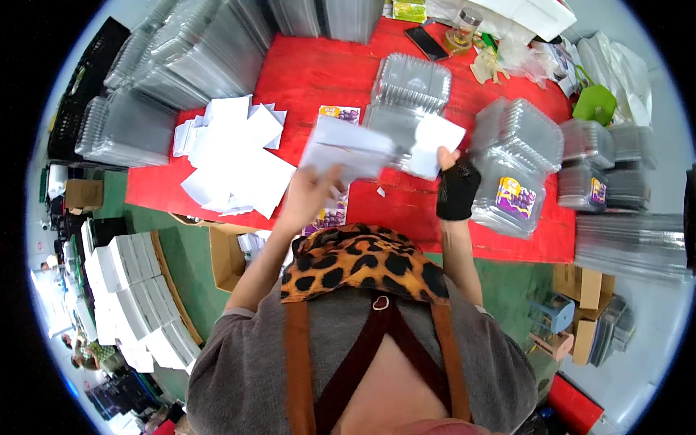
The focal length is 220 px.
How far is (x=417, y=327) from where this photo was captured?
197 mm

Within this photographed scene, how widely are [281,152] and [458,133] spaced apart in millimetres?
464

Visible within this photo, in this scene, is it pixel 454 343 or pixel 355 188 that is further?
pixel 355 188

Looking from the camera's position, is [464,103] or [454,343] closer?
[454,343]

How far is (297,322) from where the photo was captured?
19.0cm

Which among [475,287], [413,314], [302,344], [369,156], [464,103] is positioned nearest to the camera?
[302,344]

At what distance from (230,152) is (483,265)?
2.01 metres

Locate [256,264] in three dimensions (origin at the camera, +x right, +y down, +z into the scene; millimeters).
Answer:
(-178, 74, 336)

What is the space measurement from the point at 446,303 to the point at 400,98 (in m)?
0.48

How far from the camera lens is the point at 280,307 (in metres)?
0.21

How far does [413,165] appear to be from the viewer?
325 mm

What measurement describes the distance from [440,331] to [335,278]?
127mm

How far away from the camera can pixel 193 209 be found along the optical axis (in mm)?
559

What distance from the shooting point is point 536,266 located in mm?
1682

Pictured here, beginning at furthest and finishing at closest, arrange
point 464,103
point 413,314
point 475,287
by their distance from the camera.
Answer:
point 464,103 → point 475,287 → point 413,314

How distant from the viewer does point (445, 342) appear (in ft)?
0.61

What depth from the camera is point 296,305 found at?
0.680 ft

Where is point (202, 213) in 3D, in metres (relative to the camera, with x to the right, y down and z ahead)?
(-0.498, -0.021, 0.555)

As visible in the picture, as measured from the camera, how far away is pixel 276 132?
53.5 cm

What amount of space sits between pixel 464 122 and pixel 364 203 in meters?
0.39

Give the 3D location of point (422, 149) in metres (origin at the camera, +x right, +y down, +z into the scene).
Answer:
(0.088, -0.105, 0.309)

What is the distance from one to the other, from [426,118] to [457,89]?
0.45 meters
